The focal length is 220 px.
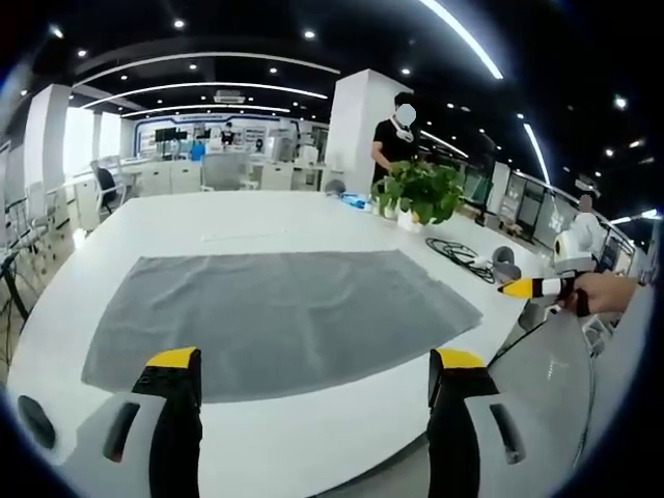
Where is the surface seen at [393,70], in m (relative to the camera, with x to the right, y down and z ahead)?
(1.193, -3.210, 2.717)

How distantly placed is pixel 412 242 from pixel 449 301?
1.153 feet

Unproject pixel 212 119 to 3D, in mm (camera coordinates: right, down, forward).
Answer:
(-3318, -3901, 4945)

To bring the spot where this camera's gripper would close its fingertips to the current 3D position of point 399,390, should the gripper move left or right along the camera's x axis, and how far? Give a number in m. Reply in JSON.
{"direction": "right", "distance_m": 0.100}

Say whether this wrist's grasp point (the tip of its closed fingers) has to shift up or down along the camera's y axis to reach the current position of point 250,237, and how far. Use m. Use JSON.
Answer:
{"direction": "up", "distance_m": 0.095}

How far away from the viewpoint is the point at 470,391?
6.0 centimetres

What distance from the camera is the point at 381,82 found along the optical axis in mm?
2821

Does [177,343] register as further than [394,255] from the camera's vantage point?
No

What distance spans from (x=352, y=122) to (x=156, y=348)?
3.81 m

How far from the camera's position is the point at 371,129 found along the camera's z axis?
3.08 m

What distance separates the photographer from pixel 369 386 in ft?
0.79

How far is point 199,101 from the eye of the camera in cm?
455.7

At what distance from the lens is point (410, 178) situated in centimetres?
77.6

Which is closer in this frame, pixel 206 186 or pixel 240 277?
pixel 240 277

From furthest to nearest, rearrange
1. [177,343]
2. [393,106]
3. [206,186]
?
[393,106] > [206,186] > [177,343]

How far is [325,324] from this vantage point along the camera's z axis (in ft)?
1.10

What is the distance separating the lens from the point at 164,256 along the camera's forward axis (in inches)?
16.36

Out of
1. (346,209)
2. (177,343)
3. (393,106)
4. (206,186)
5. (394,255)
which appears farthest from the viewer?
(393,106)

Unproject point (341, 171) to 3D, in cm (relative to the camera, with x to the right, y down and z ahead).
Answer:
(25.4, -128.3, 330.2)

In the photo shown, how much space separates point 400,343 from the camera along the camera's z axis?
31.5 cm

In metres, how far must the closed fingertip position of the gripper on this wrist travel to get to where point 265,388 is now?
0.16

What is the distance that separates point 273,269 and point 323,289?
0.12 meters

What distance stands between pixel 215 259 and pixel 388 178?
0.73 metres

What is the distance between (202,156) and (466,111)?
16.125 ft

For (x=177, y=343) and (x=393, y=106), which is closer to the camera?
(x=177, y=343)

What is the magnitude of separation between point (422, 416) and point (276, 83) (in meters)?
5.93

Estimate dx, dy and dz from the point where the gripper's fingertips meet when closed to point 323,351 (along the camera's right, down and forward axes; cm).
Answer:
(-0.1, 8.5, 16.1)
